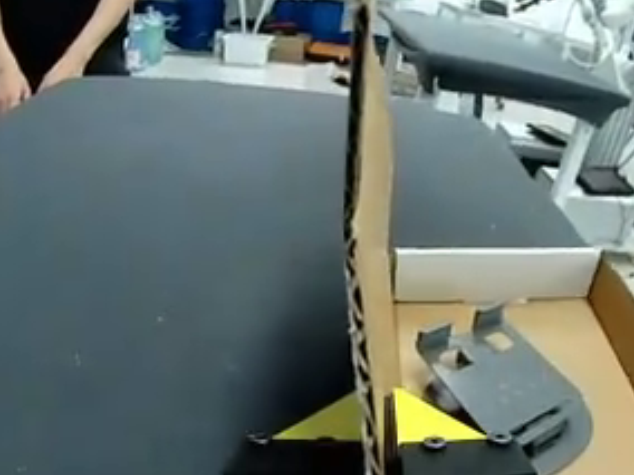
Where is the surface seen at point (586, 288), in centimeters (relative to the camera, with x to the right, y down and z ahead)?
(16.8, 3.4, 26.2)

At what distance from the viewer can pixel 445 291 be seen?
0.279m

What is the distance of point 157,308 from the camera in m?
0.266

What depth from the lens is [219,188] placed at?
0.392 metres

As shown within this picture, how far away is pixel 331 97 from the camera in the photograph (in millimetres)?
651

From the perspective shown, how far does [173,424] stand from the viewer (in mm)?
203

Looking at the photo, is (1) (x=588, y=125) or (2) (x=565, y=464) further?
(1) (x=588, y=125)

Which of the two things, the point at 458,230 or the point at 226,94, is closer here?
the point at 458,230

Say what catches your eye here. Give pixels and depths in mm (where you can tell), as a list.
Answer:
- tray (492, 275): 269 mm
- stand (496, 386): 210 mm
- lid (371, 146)

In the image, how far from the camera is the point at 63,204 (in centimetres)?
35.0

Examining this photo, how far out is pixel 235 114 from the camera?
550 millimetres

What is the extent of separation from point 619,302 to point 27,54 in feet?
3.990

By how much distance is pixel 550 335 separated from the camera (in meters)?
0.243

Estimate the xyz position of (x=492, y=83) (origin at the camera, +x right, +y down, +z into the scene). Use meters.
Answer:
(0.484, -0.436, 1.210)

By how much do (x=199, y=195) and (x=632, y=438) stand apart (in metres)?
0.349

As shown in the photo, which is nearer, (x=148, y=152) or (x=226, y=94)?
(x=148, y=152)

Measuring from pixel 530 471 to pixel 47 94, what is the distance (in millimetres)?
708

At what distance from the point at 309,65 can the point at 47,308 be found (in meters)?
4.113
